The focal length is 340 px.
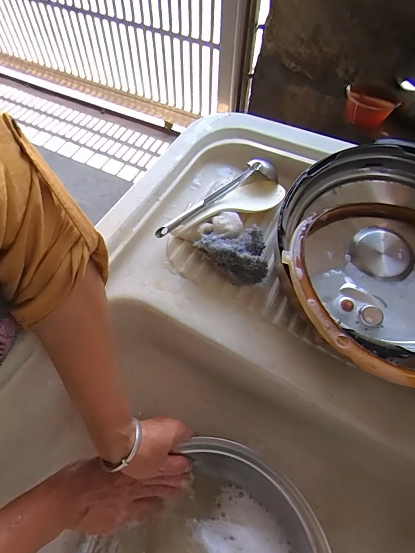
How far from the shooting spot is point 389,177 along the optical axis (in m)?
0.46

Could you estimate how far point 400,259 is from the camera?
42.2 cm

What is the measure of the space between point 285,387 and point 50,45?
204.2cm

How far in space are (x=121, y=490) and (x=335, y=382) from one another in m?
0.26

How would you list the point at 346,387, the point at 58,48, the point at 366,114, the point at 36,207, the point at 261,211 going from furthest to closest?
the point at 58,48
the point at 366,114
the point at 261,211
the point at 346,387
the point at 36,207

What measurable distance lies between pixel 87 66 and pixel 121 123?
0.960 ft

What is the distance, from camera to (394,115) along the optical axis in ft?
3.55

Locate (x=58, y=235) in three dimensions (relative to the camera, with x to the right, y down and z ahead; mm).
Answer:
(-115, -31, 263)

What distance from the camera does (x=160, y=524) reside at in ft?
1.34

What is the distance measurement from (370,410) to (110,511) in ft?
0.97

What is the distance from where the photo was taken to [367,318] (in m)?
0.38

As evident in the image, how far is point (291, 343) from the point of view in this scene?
40.7 centimetres

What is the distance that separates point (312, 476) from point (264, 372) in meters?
0.16

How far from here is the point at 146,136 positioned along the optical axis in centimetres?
182.0

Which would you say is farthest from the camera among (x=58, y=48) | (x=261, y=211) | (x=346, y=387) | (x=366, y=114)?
(x=58, y=48)

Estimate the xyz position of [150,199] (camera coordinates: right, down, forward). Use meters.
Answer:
(-0.074, -0.101, 0.449)

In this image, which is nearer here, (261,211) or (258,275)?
(258,275)

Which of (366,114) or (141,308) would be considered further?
(366,114)

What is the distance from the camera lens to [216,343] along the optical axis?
396 mm

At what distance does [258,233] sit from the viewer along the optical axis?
41.9cm

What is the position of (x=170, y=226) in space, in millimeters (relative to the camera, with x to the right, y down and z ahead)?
(-45, -61, 418)

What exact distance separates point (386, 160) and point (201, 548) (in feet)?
1.72

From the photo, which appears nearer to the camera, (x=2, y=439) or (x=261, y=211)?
(x=2, y=439)
